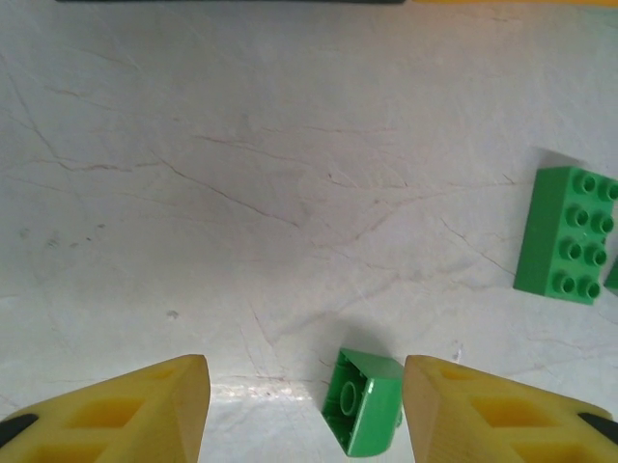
> Does the small green lego at pixel (361, 412) fall inside a 3 cm radius around the gripper's fingertips?
No
> The direction from the longer green lego at pixel (563, 256) to the small green lego at pixel (361, 412) in the image: down or up?
Down
> Could you check if the small green lego at pixel (361, 412) is to the left or right of the longer green lego at pixel (563, 256) in this image?
Left
